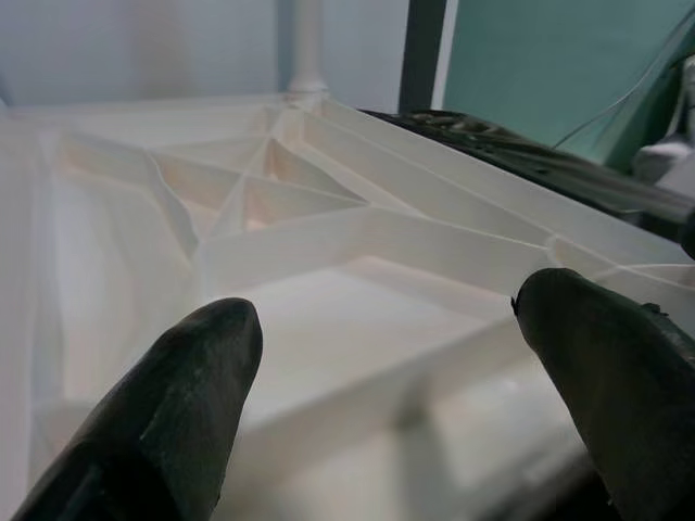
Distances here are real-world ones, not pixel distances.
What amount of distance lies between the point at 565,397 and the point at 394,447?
0.267 feet

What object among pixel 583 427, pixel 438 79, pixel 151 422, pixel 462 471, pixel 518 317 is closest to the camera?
pixel 151 422

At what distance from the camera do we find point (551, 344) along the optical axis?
9.3 centimetres

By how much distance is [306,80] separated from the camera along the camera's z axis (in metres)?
0.52

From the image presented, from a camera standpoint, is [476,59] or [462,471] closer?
[462,471]

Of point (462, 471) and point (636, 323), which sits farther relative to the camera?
point (462, 471)

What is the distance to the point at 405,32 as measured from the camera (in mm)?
726

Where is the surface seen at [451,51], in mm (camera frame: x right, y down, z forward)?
(183, -385, 811)

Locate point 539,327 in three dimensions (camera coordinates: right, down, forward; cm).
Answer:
(4.2, 1.5, 9.8)

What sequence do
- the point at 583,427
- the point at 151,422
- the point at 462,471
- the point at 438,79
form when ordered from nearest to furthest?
the point at 151,422, the point at 583,427, the point at 462,471, the point at 438,79

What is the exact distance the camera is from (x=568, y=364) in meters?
0.09

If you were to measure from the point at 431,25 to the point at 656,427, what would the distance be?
31.97 inches

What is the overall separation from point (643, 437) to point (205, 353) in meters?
0.07

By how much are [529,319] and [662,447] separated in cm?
4.3

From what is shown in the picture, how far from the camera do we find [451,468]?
15.2 centimetres

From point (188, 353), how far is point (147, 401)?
1.1cm

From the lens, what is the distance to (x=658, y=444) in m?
0.06

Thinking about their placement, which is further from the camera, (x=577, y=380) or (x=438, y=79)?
(x=438, y=79)

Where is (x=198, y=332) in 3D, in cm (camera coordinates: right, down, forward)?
(-2.7, 1.3, 7.7)

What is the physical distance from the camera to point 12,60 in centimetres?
46.1

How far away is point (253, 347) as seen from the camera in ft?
0.33

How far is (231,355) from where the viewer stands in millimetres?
85
